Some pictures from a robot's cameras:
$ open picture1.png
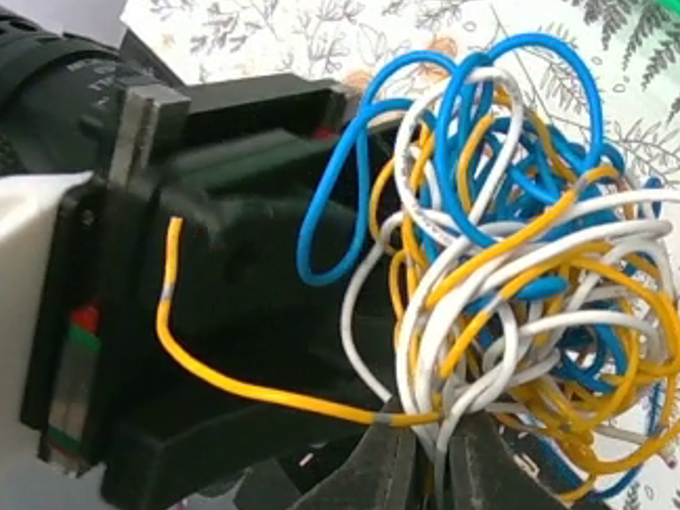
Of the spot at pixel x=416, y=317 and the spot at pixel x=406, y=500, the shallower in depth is the spot at pixel x=406, y=500.
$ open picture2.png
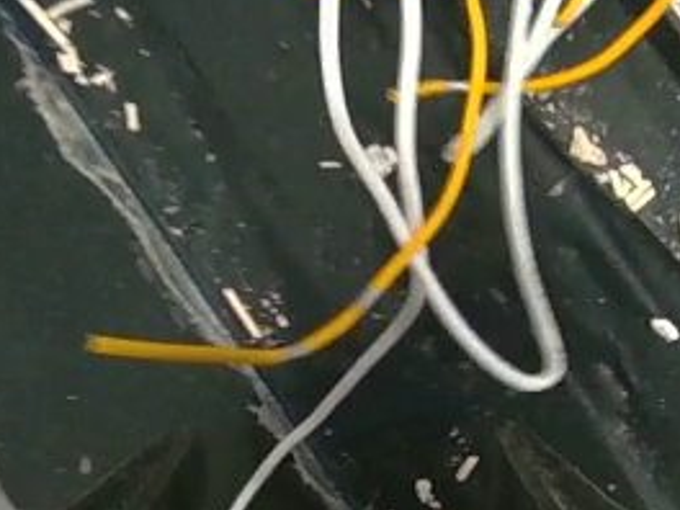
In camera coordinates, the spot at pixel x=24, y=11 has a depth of 7.2 in.
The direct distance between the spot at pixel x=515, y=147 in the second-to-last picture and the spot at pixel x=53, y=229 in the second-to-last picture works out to 3.1 in.
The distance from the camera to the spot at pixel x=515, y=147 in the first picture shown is 5.7 in.
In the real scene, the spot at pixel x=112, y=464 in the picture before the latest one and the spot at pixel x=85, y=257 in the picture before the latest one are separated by 1.6 in, point to point.
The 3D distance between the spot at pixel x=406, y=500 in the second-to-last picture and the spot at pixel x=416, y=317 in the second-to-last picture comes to 1.8 in.
